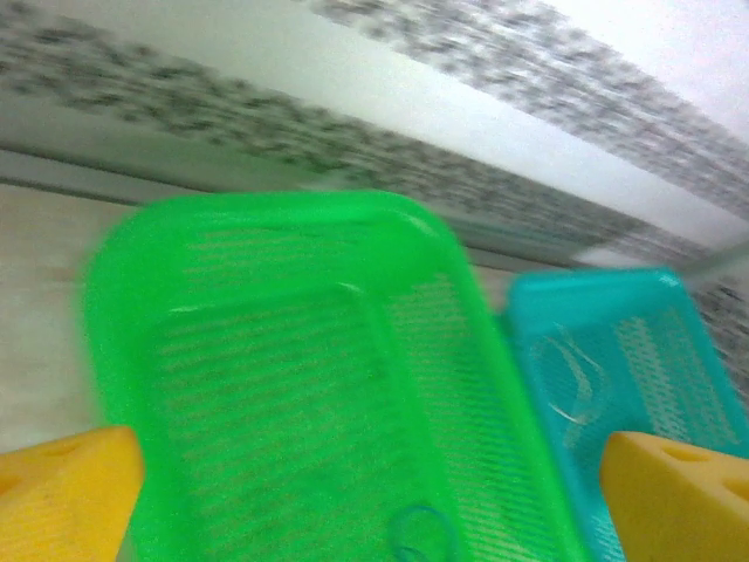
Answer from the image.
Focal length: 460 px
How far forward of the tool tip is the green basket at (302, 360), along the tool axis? 0.227 m.
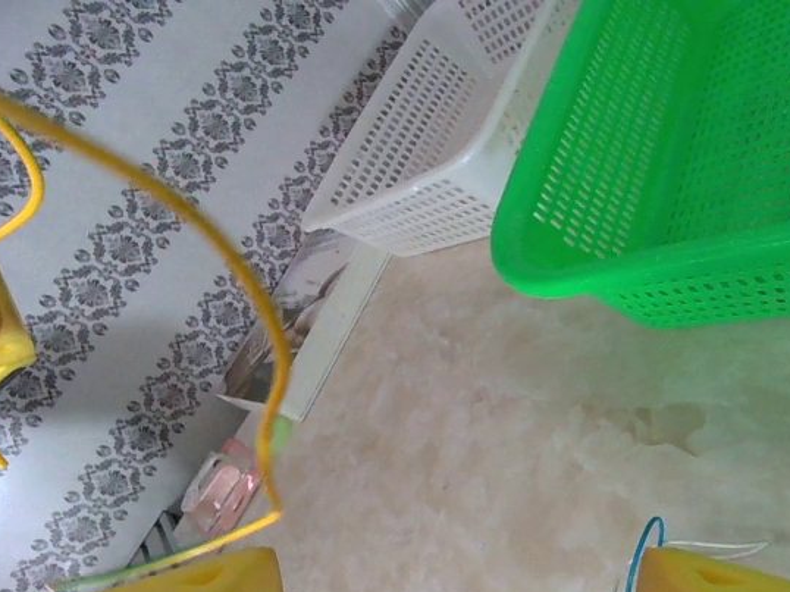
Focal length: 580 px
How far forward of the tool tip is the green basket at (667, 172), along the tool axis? 0.333 m.
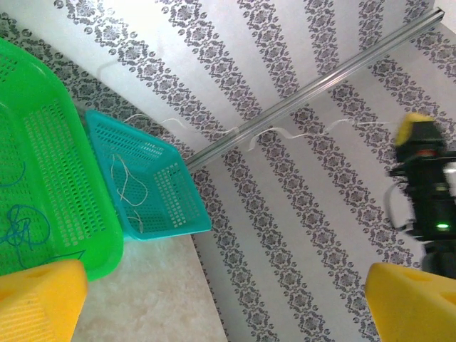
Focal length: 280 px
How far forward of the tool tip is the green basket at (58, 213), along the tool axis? 0.291 m.
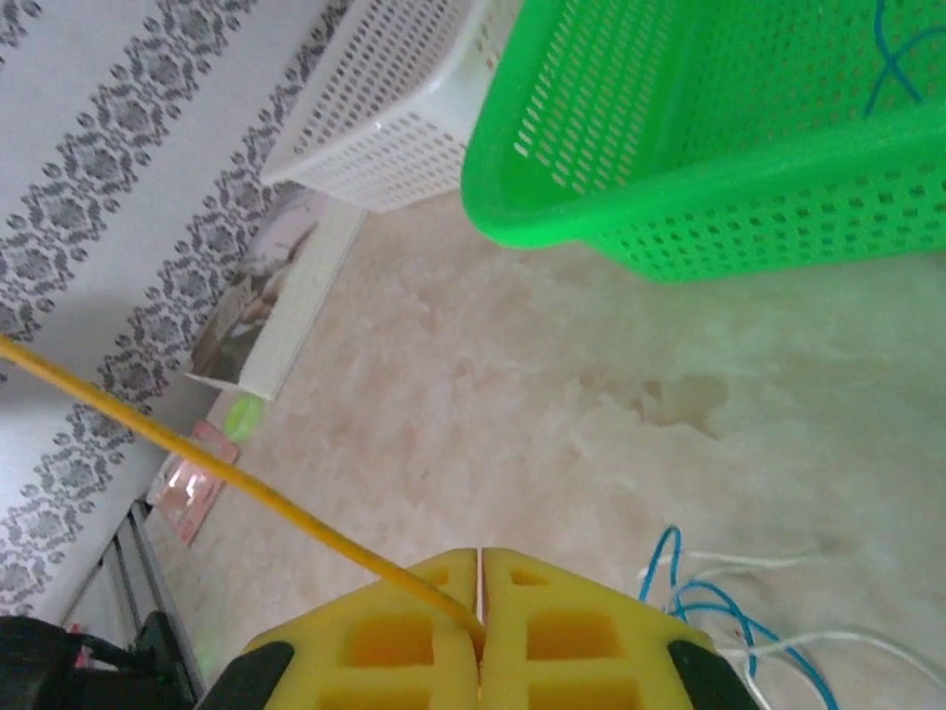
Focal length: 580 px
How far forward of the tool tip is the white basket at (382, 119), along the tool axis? 0.306 m.
